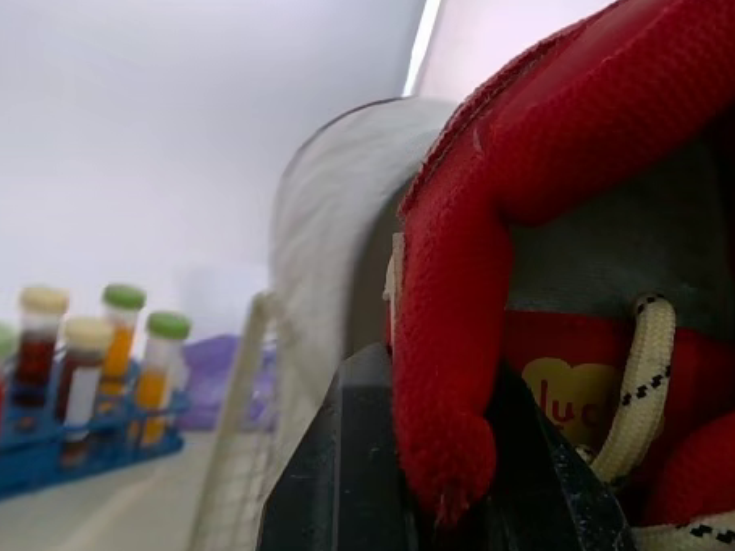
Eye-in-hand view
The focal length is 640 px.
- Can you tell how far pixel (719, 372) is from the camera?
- It's roughly 86 millimeters from the lens.
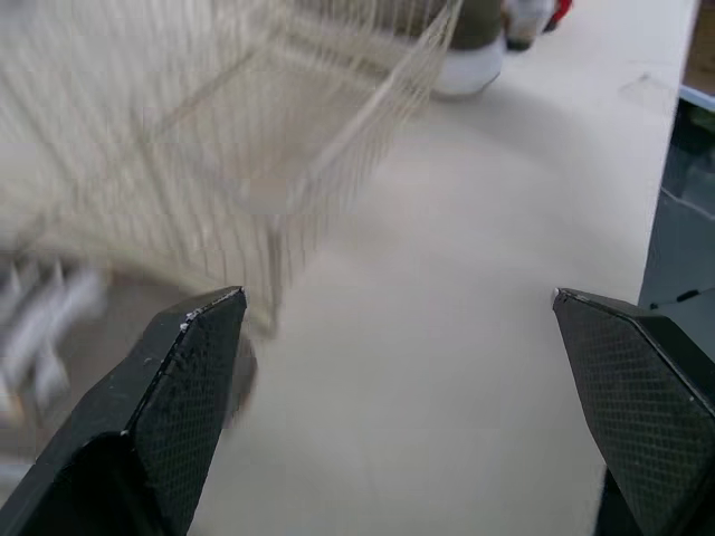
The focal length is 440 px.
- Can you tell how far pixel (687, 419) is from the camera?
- It's roughly 60 millimeters from the lens.
